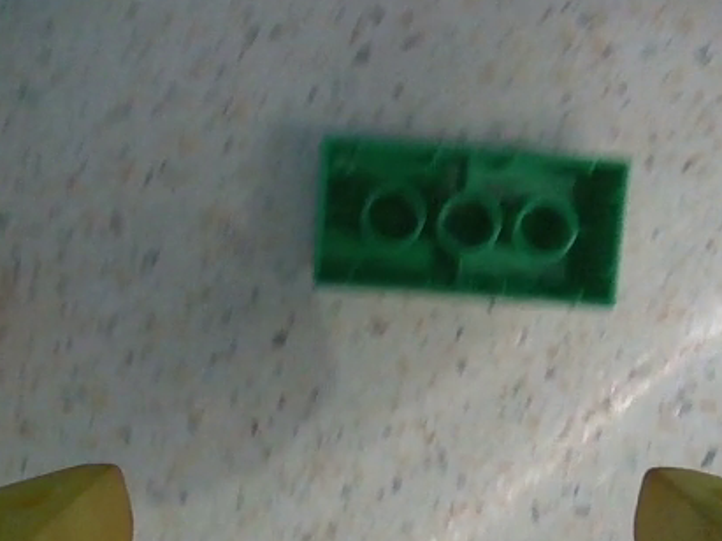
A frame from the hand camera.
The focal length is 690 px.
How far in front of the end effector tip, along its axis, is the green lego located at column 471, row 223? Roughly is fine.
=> 7 centimeters
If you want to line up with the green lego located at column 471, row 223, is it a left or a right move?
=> right
